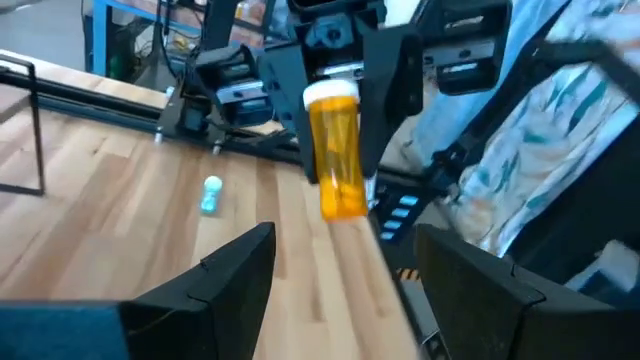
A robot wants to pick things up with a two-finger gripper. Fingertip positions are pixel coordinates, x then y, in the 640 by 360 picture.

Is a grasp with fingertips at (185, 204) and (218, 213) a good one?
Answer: No

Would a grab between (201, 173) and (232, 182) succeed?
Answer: No

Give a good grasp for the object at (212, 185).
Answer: [[196, 192], [223, 199]]

